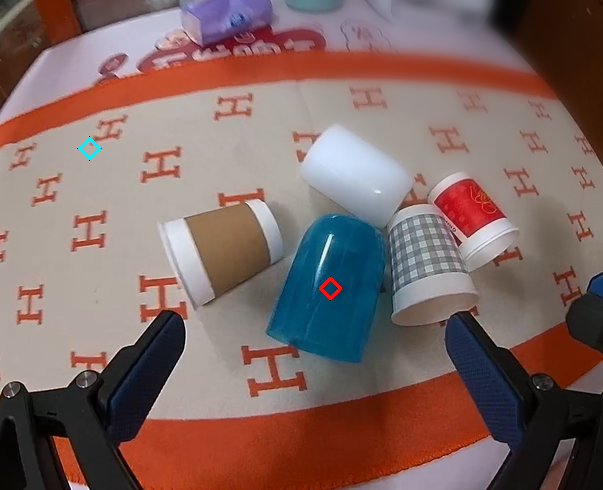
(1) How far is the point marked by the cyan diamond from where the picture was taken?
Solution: About 321 mm
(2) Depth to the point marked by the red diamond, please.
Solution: About 216 mm
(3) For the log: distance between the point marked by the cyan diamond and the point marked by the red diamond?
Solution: About 347 mm
